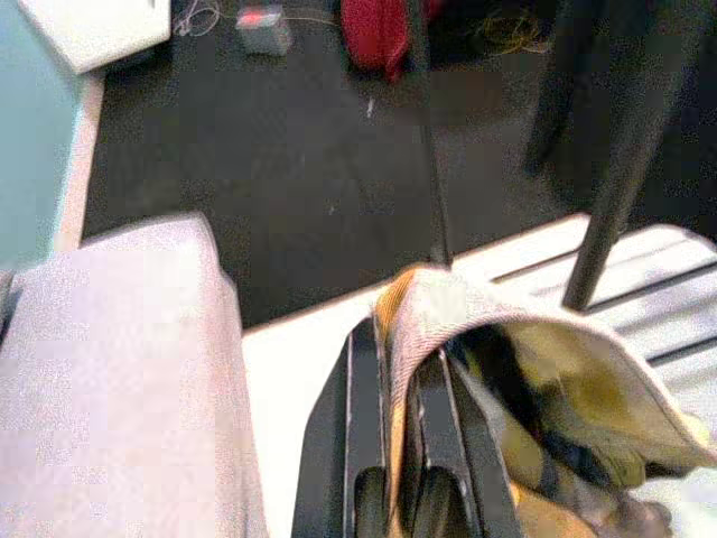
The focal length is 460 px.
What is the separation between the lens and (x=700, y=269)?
0.833 metres

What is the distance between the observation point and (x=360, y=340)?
9.2 centimetres

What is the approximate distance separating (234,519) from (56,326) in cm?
39.2

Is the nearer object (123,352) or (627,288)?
(123,352)

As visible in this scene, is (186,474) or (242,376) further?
(242,376)

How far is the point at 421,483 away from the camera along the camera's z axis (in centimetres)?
7.0

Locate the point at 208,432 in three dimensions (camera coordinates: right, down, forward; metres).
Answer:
(-0.190, 0.205, 0.569)

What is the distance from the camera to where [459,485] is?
0.067 meters

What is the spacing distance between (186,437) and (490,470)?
57.0 cm

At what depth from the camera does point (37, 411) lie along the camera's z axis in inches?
23.72

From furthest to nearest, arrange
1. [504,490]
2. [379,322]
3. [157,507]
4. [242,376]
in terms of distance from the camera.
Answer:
[242,376]
[157,507]
[379,322]
[504,490]

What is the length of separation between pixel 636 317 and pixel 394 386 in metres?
0.899

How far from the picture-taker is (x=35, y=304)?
705 mm

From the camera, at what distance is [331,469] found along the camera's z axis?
69 millimetres

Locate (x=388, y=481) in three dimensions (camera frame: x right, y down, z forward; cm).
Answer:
(0.4, 3.2, 6.9)

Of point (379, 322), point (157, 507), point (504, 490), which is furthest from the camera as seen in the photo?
point (157, 507)

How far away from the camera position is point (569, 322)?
0.085 metres

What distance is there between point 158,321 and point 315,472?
25.36 inches

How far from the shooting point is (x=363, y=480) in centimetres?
6.9

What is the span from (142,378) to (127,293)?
0.488 ft

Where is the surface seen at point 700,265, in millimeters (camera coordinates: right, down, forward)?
(622, -5, 836)

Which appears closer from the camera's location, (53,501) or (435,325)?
(435,325)
